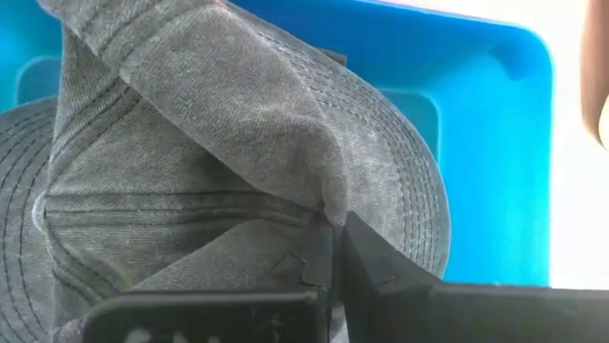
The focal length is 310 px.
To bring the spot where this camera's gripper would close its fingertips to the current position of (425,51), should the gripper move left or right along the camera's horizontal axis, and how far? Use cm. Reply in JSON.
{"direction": "right", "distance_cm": 5.1}

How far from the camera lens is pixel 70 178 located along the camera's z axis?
0.107 m

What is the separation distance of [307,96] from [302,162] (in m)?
0.023

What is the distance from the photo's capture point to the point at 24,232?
0.426ft

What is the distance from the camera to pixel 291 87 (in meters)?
0.104

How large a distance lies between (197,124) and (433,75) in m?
0.136

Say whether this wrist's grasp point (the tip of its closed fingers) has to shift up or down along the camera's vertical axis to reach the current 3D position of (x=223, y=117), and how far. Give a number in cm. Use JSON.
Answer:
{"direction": "up", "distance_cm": 3.6}

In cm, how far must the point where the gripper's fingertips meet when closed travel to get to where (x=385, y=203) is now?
2.7

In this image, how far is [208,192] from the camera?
0.112 metres

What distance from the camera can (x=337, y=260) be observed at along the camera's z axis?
0.088 metres

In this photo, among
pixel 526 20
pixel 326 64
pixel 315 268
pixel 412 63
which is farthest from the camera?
pixel 526 20

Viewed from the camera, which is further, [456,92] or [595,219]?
[595,219]

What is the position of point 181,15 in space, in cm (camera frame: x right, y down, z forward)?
(-3.7, -4.7, 9.2)

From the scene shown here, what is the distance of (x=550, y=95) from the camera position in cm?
12.5

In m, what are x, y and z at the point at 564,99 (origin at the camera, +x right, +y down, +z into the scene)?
(0.176, -0.049, 0.204)

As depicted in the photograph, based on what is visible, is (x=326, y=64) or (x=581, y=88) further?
(x=581, y=88)

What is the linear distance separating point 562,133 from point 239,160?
0.221 metres

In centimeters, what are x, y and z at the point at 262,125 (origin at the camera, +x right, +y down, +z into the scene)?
(-1.3, -1.5, 9.9)

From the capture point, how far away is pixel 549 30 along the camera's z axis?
20.1 centimetres

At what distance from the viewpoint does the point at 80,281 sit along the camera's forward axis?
0.107 m

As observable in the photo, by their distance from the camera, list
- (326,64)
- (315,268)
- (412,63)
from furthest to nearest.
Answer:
(412,63), (326,64), (315,268)

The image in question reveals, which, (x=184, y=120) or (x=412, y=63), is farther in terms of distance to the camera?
(x=412, y=63)

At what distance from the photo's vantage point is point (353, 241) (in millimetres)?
80

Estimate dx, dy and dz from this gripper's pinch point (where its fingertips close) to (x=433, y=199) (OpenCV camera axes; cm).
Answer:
(4.6, -0.7, 2.4)

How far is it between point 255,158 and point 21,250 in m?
0.114

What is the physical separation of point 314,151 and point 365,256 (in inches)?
1.61

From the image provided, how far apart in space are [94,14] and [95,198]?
5.9 centimetres
